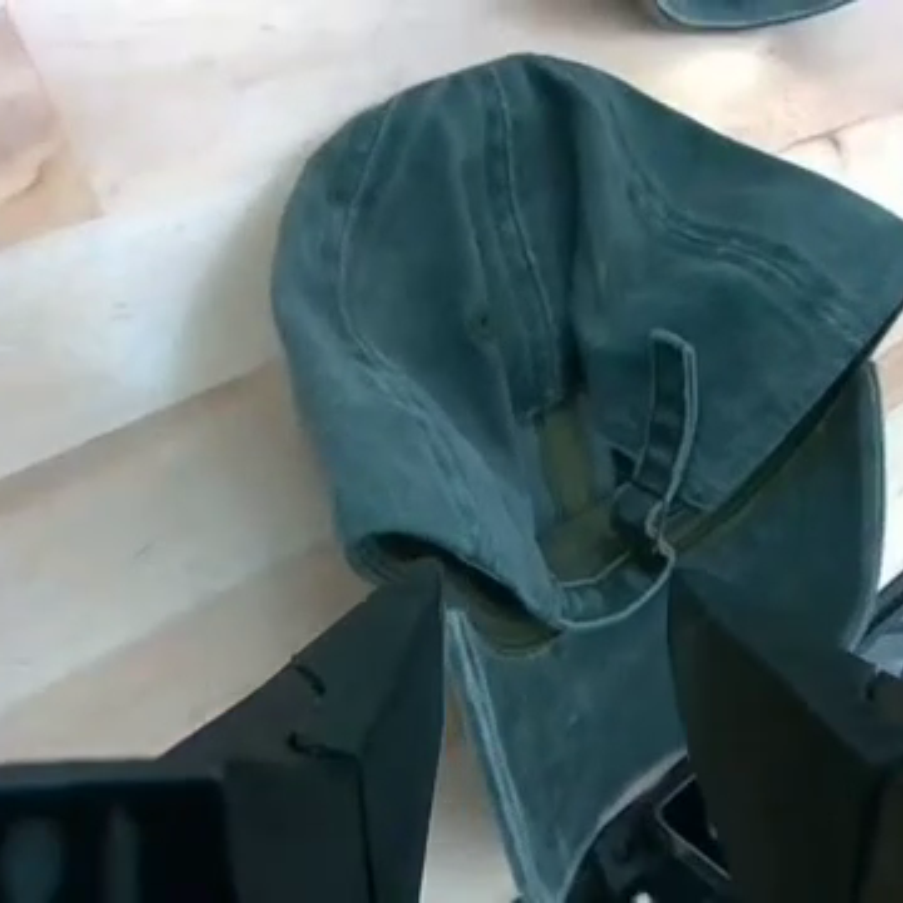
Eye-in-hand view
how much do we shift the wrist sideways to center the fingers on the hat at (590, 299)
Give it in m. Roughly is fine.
right 0.02
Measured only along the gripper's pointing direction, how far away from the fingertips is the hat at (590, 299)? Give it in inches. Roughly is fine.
6
